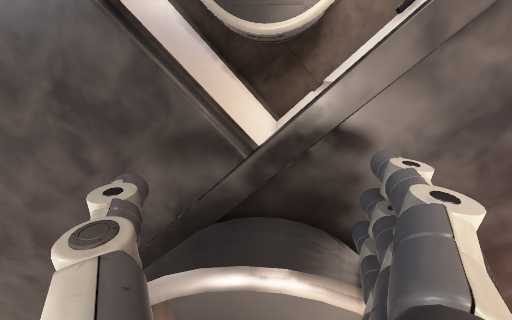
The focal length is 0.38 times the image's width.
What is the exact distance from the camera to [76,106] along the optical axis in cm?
19.0

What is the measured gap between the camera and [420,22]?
0.139 m

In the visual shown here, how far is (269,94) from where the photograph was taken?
1029 millimetres

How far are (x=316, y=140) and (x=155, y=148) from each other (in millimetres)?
150

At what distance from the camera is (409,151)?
0.177 m

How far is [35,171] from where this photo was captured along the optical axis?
8.76 inches

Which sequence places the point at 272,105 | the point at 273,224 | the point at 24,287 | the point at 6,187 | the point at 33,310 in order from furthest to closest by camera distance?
the point at 272,105, the point at 33,310, the point at 24,287, the point at 6,187, the point at 273,224

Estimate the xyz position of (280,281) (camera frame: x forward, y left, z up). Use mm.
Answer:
(124, -15, -73)

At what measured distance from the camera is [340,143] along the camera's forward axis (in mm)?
180

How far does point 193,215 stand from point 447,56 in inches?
9.95

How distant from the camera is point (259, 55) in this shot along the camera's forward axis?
970mm

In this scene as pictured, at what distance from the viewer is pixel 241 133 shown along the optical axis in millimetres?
202

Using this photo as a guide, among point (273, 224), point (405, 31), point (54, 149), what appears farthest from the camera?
point (54, 149)

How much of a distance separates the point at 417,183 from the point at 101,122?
0.244 meters

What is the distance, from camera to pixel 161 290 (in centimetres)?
13.6

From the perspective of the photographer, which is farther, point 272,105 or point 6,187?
point 272,105

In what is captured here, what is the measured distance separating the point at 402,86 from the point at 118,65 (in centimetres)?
22.9

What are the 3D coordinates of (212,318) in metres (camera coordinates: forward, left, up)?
(0.262, 0.055, -0.201)

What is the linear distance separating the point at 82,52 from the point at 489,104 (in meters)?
0.326

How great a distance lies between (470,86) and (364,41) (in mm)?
942

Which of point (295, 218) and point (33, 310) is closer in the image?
point (295, 218)

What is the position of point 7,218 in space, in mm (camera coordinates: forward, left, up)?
(253, 304, -71)
